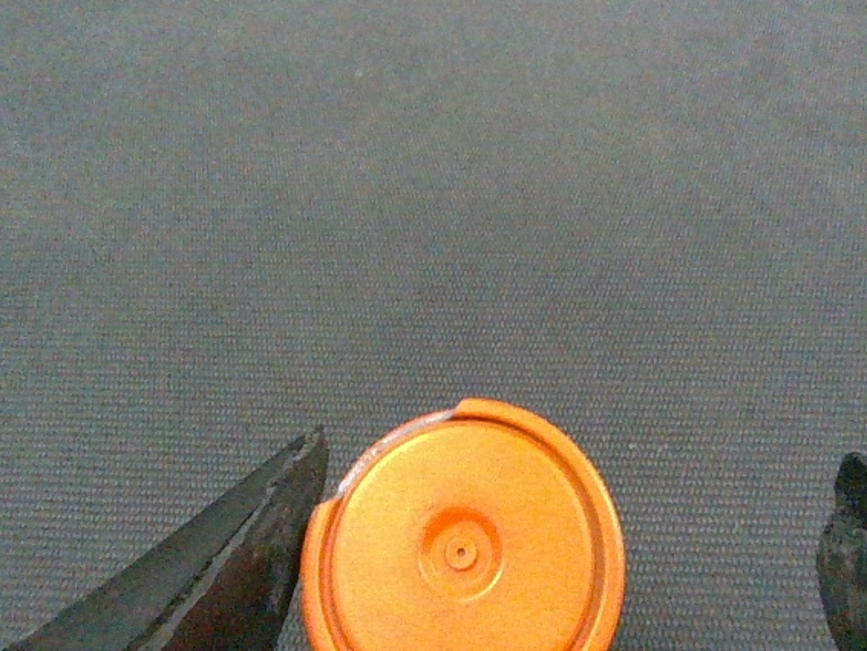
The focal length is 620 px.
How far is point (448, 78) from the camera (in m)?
0.271
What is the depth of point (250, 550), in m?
0.074
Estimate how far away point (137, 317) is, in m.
0.206
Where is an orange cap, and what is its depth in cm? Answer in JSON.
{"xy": [464, 547], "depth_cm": 8.4}
